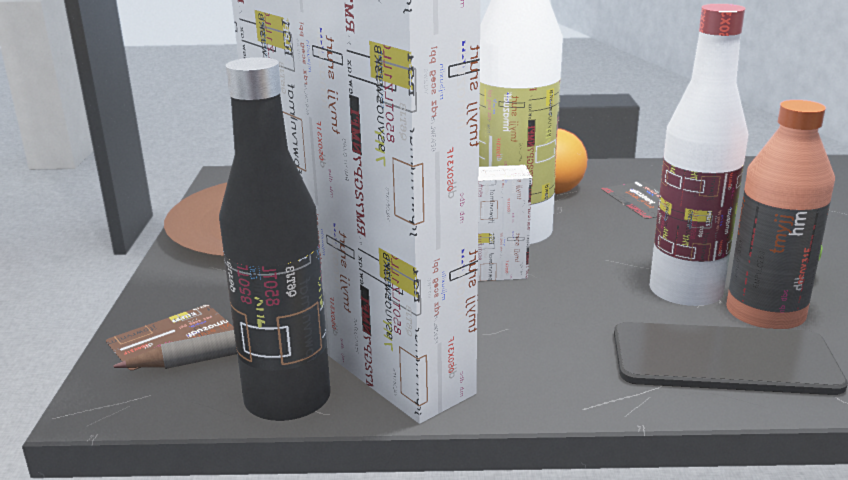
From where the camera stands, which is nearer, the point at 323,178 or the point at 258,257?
the point at 258,257

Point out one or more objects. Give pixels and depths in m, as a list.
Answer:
- marker (185,352): 0.615 m

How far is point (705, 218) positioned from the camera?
655 millimetres

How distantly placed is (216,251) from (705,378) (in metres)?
0.427

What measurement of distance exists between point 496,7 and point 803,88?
3213mm

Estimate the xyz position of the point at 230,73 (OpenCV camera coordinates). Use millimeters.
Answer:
(-110, -94, 482)

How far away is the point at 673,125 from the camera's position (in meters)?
0.649

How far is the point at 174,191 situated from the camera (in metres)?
3.034

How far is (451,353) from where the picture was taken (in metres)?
0.554

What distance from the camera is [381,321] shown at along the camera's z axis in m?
0.556

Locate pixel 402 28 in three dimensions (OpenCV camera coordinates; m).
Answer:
(-0.011, -0.112, 0.450)

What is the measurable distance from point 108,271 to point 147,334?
6.413ft

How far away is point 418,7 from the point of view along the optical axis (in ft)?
1.458

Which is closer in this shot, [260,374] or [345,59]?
[345,59]

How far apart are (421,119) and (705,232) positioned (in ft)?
0.971

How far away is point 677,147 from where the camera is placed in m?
0.646

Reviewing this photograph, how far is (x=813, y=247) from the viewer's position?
628 mm

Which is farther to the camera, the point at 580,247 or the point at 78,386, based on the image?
the point at 580,247
